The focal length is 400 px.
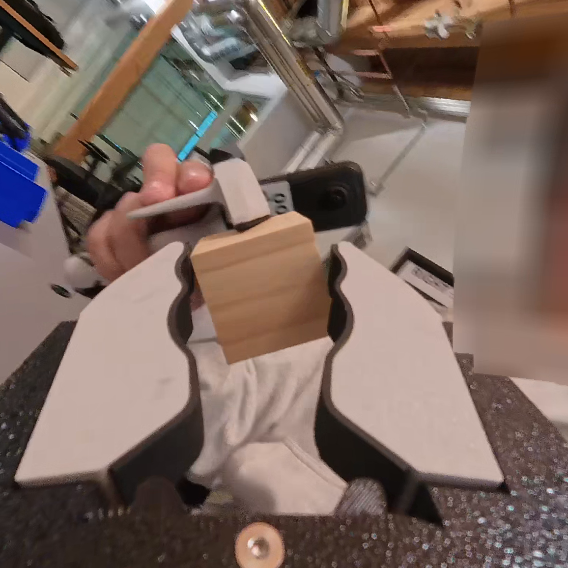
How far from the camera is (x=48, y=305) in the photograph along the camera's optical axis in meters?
0.523

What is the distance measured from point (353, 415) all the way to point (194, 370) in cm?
3.1

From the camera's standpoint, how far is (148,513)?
0.053 m

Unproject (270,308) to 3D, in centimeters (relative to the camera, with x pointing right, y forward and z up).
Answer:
(-0.5, 12.8, -0.8)

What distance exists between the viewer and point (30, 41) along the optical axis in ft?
7.337

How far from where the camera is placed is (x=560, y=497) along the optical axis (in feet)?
0.201

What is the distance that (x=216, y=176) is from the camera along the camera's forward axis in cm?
14.7

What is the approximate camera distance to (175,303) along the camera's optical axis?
0.313ft

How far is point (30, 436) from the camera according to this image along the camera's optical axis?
64 millimetres

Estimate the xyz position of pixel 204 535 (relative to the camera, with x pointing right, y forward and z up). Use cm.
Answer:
(-1.1, 5.0, -3.2)

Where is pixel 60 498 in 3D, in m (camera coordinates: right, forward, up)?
(-0.033, 0.057, -0.031)

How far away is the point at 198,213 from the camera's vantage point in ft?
0.681

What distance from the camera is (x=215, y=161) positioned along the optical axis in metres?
0.163
